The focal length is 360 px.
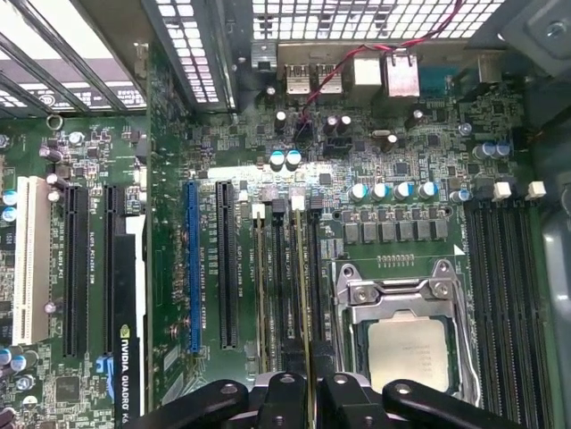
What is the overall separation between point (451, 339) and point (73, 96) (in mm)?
242

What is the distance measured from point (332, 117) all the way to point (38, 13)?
0.137 m

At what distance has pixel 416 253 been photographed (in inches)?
8.01

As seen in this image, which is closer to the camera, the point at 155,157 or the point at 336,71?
the point at 155,157

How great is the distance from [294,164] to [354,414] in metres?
0.137

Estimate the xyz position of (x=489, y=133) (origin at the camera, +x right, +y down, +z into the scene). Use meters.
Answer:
(0.126, -0.053, 0.215)

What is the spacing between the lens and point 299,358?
139 mm

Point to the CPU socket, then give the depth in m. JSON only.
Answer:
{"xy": [407, 349], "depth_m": 0.191}

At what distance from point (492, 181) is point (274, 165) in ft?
0.406

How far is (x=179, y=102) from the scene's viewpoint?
0.175 meters

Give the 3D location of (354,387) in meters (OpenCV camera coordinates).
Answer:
(0.021, 0.050, 0.105)

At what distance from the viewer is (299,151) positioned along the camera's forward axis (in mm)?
207

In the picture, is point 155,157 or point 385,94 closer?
point 155,157

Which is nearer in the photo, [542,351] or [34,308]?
[34,308]

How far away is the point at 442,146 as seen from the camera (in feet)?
0.697

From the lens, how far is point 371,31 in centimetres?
17.1

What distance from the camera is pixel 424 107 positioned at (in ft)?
0.703

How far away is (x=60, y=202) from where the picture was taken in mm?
193
